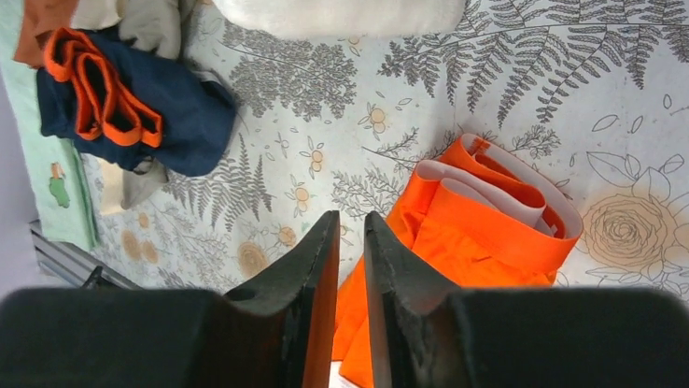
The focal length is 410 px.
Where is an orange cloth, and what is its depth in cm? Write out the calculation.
Pixel: (114, 114)
Endpoints: (75, 117), (119, 77)
Span in the image = √((119 - 75)² + (117 - 77)²) = 59 px
Real span ≈ 4.9 cm
Distance from the camera = focal length × real span / span in the image = 410 × 4.9 / 59 = 34.1 cm
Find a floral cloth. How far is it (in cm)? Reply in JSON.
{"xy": [586, 69], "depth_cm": 19.9}
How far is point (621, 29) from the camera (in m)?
0.19
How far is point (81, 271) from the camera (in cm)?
59.1
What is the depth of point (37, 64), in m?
0.44
